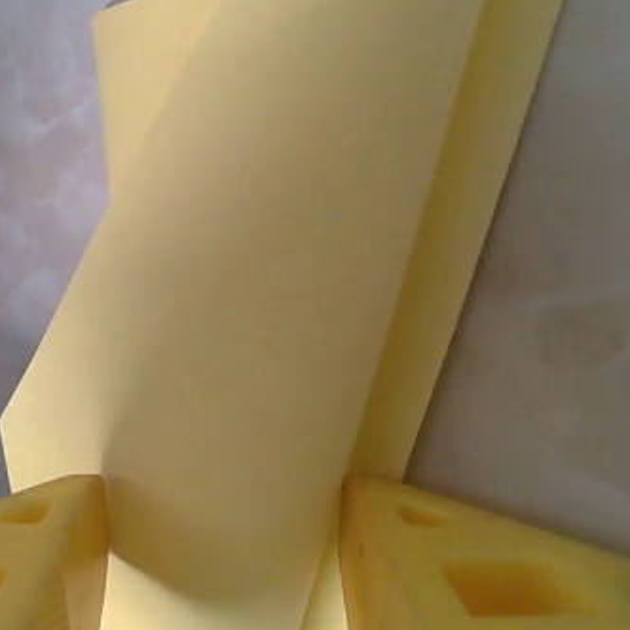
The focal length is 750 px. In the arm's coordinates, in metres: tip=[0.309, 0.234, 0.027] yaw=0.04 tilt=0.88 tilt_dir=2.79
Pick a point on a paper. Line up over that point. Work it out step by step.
Paper: pixel (205, 370)
Spot straight below the gripper: (234, 509)
Error right in the image: about -0.004 m
Error up in the image: about 0.017 m
Image right, in the arm's axes = (cos(yaw), sin(yaw)) = (cos(0.04), sin(0.04)) = (0.999, 0.040)
Image up, in the arm's axes = (-sin(yaw), cos(yaw)) = (-0.040, 0.999)
Move = error right * image right + error up * image up = -0.004 * (0.999, 0.040) + 0.017 * (-0.040, 0.999) = (-0.005, 0.017) m
Target = tip + move = (0.309, 0.234) + (-0.005, 0.017) = (0.304, 0.251) m
Distance to move = sqrt((-0.005)^2 + 0.017^2) = 0.018 m
Lined up already (within 0.02 m)? 0.018 < 0.02, so yes
